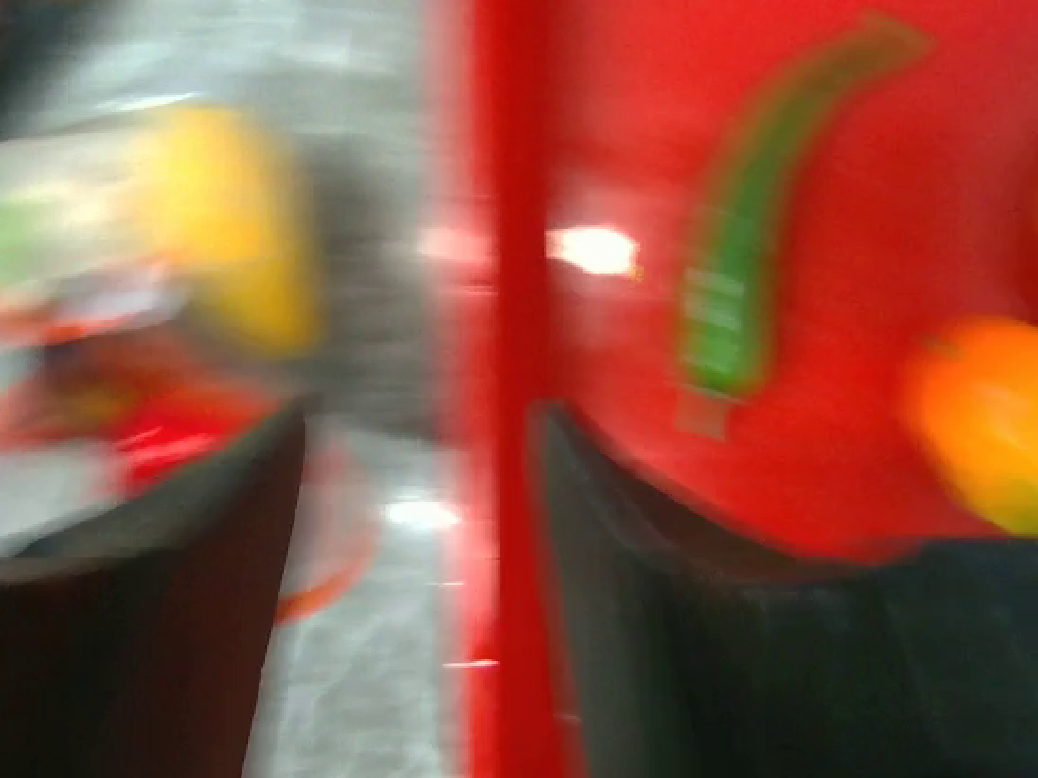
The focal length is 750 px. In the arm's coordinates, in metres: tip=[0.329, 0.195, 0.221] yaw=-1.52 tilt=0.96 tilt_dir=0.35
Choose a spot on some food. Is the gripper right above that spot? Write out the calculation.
Food: pixel (972, 379)
Spot straight below the gripper: (611, 374)
Error right in the picture ≈ 0.128 m
Error up in the picture ≈ 0.002 m
Picture right, in the arm's axes = (cos(yaw), sin(yaw)) = (cos(-1.52), sin(-1.52)) = (0.051, -0.999)
Picture up, in the arm's axes = (-sin(yaw), cos(yaw)) = (0.999, 0.051)
Move = error right × picture right + error up × picture up = 0.128 × (0.051, -0.999) + 0.002 × (0.999, 0.051) = (0.009, -0.128) m
Target = tip + move = (0.329, 0.195) + (0.009, -0.128) = (0.338, 0.067) m
Distance to move = √(0.009² + (-0.128)²) = 0.128 m
Lined up (within 0.02 m)? 0.128 ≥ 0.02, so no
